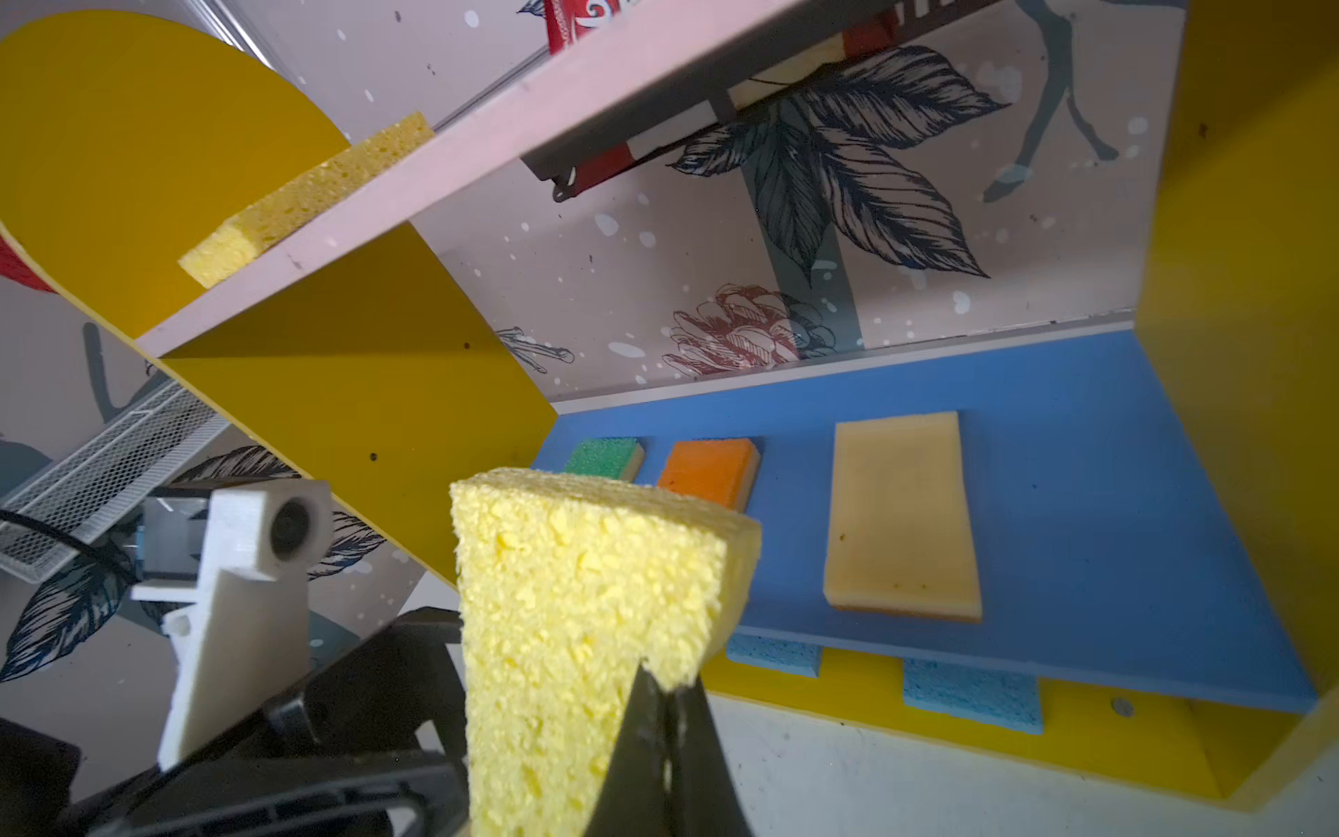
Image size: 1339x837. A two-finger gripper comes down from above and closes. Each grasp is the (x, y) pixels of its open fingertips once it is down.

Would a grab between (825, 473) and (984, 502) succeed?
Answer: Yes

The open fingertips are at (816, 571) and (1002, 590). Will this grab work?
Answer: No

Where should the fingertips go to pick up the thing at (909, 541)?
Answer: [[819, 514], [991, 514]]

